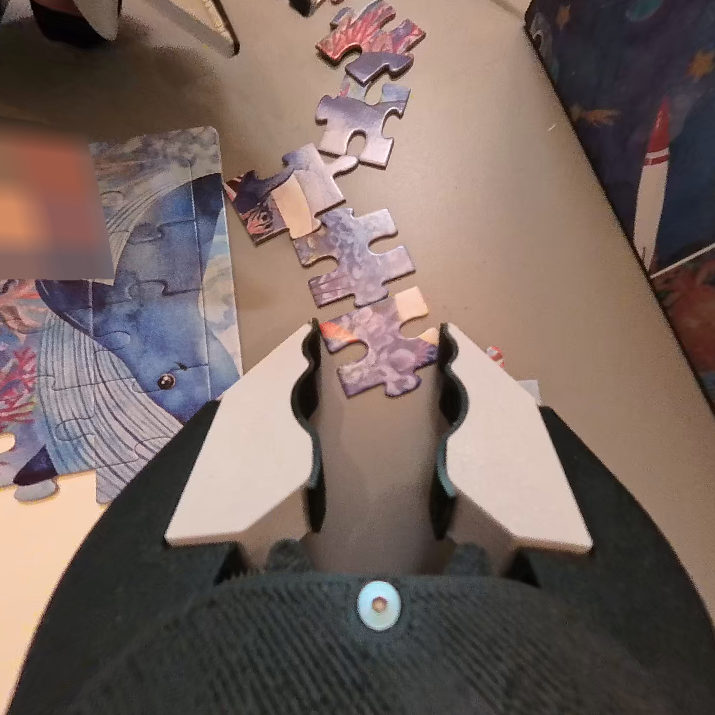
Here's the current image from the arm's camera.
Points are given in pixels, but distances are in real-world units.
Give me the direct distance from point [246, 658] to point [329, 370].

0.112 m

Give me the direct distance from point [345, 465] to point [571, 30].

0.217 m

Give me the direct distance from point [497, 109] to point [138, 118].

0.176 m

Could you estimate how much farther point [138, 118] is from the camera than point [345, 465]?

0.038 m

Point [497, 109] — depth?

0.174 m

